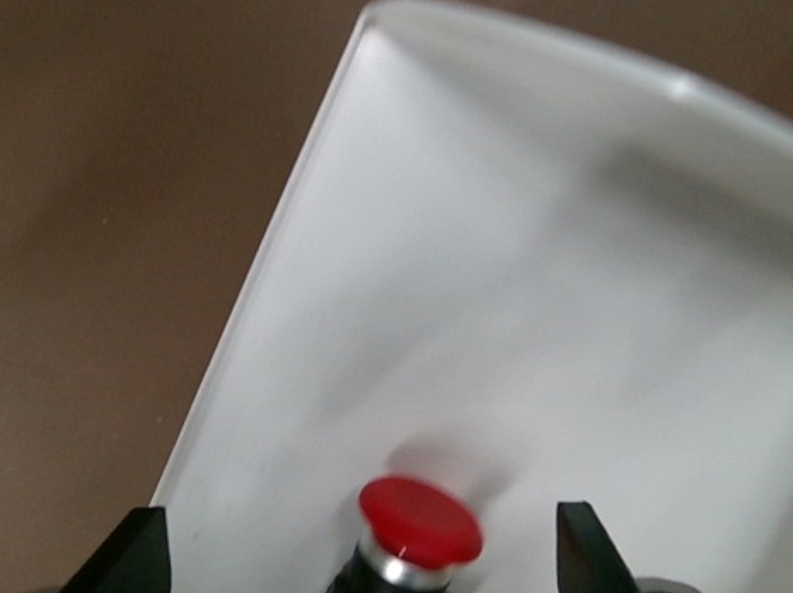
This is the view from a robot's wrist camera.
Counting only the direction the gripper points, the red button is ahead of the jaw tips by 2.2 cm.
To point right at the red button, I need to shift 1.6 cm right and 1.5 cm down.
